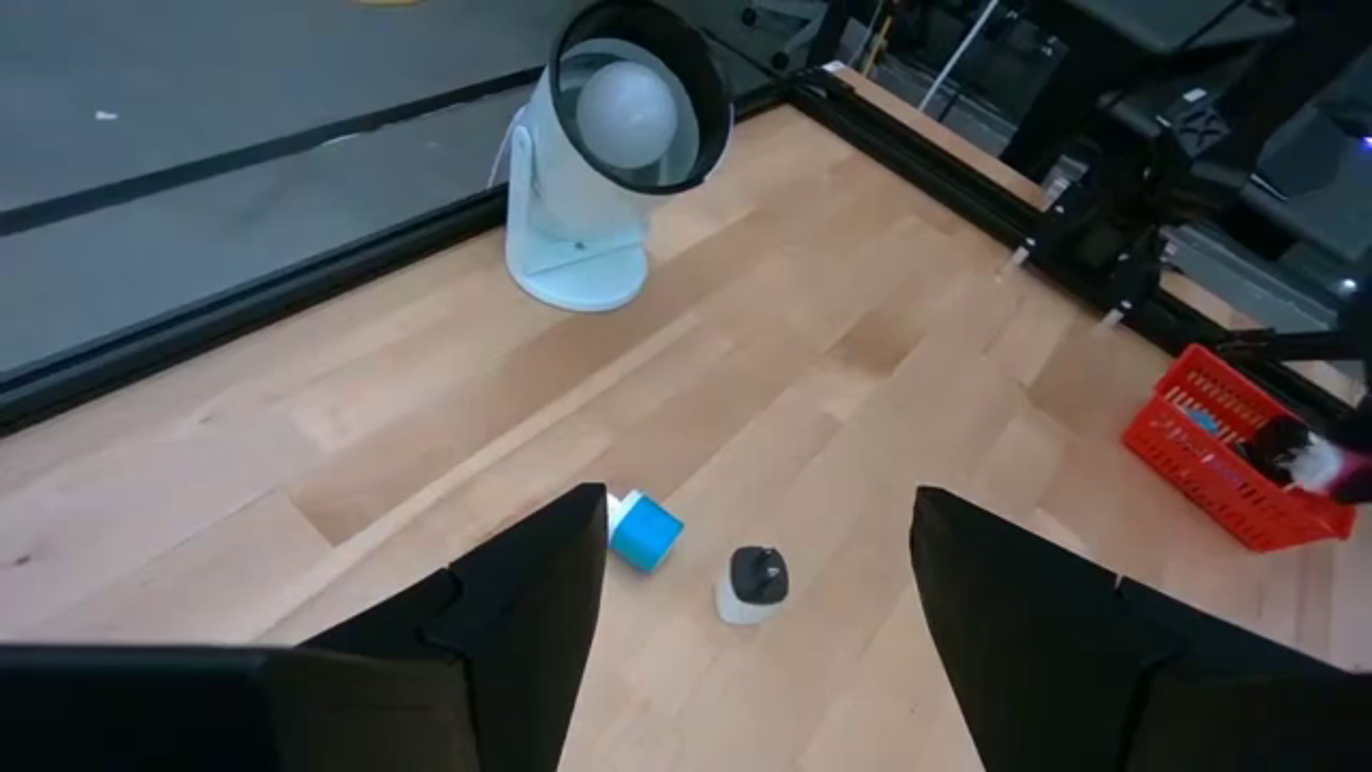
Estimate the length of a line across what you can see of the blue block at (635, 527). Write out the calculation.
True size ≈ 3.2 cm
Edge pixels: (617, 551), (655, 502)
Size in the image = √((655 − 617)² + (551 − 502)²) = 62 px
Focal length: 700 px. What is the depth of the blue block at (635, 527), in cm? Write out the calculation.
Depth = focal length × true size ÷ size in the image = 700 × 3.2 ÷ 62 = 36.1 cm
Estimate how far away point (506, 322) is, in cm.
46.6
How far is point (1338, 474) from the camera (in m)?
0.479
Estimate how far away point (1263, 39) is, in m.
1.015
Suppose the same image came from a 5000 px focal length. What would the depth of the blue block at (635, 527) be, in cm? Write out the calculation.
Depth = focal length × true size ÷ size in the image = 5000 × 3.2 ÷ 62 = 258.1 cm
